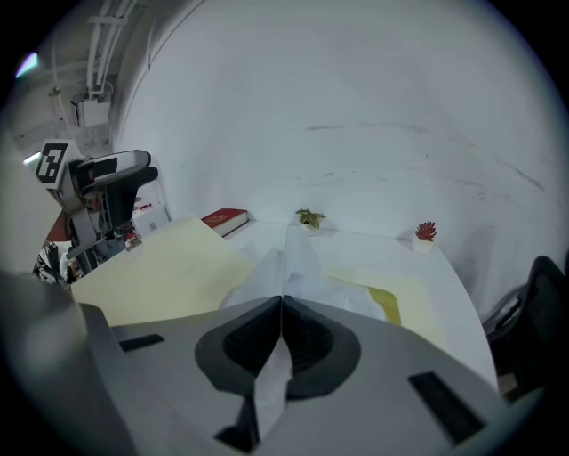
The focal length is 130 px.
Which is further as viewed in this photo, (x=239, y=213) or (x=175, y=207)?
(x=175, y=207)

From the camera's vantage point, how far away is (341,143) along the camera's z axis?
11.85 inches

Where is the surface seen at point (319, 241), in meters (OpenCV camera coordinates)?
(0.102, 0.037, 0.373)

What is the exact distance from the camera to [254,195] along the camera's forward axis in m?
0.49

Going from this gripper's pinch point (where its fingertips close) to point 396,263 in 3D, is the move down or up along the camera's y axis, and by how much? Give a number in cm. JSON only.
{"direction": "down", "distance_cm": 3.0}

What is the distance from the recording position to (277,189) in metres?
0.44

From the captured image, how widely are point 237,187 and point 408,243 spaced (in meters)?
0.62

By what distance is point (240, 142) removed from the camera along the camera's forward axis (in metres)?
0.42

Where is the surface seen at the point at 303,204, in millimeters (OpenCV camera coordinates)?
(63, -78, 424)

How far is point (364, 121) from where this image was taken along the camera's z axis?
0.825 ft

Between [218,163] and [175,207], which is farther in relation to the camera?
[175,207]

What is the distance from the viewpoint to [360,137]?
274 mm

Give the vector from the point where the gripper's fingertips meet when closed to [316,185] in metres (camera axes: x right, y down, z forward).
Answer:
(0.105, -0.181, 0.274)

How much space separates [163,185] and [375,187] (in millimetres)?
1305

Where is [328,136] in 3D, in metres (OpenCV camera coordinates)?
(0.119, -0.245, 0.307)

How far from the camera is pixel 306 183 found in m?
0.39

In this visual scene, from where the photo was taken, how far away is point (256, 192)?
0.48 metres

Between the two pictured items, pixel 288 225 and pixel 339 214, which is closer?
pixel 339 214

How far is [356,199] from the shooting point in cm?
34.8

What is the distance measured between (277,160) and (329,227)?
10.61 inches

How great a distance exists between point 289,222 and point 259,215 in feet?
0.43

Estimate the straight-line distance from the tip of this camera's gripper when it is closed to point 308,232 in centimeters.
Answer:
29.5

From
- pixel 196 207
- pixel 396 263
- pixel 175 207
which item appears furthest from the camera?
pixel 175 207

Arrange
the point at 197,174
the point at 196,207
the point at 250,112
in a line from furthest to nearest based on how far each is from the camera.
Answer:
the point at 196,207
the point at 197,174
the point at 250,112

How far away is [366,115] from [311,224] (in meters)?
0.32

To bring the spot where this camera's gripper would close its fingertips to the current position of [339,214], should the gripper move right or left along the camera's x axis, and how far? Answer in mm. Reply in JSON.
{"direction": "right", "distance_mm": 175}

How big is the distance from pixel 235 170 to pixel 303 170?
0.27 metres
